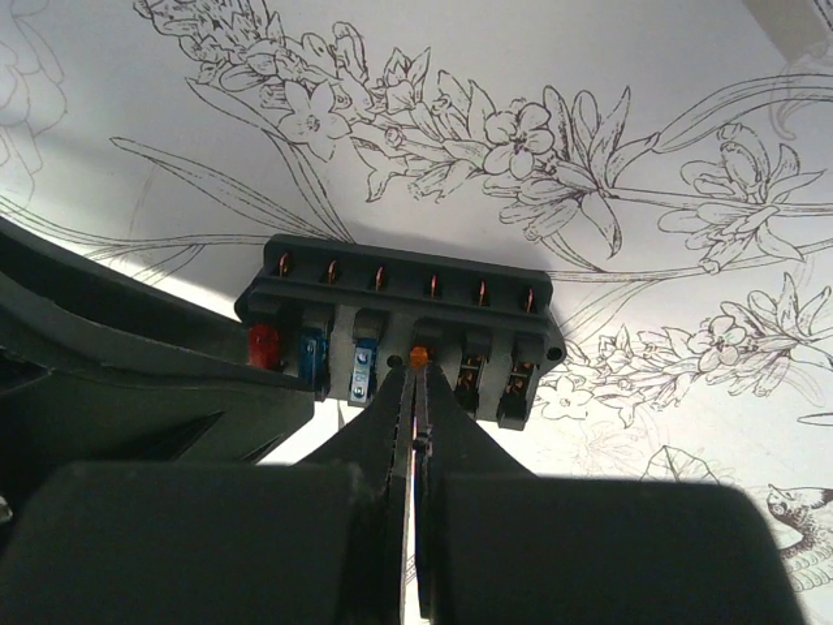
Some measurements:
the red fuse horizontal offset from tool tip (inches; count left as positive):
1.6
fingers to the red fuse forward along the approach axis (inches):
0.2
